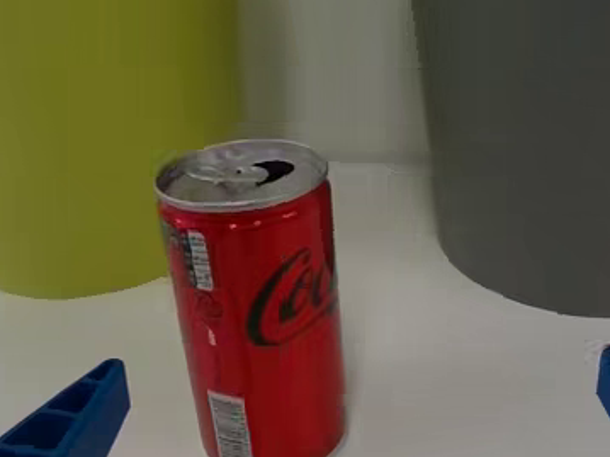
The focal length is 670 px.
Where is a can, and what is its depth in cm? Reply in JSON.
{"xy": [252, 257], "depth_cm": 18.4}
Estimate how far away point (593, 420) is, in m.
0.241
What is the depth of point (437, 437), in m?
0.238
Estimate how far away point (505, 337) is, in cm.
28.9
